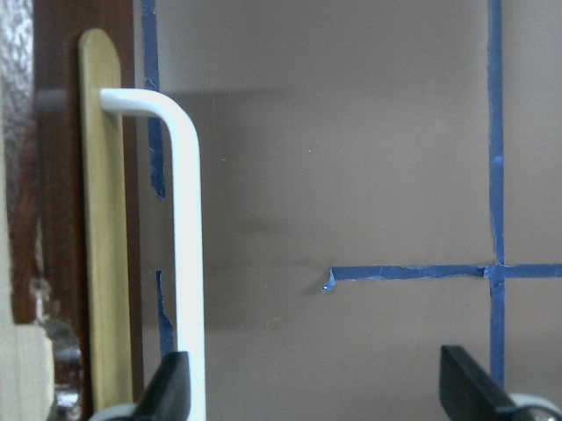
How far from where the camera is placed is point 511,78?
0.280 metres

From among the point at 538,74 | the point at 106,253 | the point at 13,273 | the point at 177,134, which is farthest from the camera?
the point at 538,74

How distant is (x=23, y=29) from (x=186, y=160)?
6.9 cm

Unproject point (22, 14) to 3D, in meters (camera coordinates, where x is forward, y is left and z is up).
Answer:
(0.109, 0.071, 0.052)

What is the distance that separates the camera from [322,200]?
0.289m

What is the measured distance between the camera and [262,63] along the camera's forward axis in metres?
0.285

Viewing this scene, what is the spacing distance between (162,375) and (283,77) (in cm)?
21.8

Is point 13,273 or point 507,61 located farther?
point 507,61

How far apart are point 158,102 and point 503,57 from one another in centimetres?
24.5

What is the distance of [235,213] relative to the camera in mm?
291

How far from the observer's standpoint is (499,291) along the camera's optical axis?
0.949ft

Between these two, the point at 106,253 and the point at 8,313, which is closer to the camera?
the point at 8,313

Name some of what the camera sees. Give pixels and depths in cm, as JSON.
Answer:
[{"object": "white bar handle", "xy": [189, 264], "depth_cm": 16.0}]

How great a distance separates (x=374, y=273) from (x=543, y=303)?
122 mm

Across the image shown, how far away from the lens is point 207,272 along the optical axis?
294 mm

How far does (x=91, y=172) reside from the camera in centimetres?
12.9

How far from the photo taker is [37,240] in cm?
11.0

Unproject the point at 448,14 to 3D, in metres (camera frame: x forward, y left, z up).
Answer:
(0.279, -0.112, 0.133)
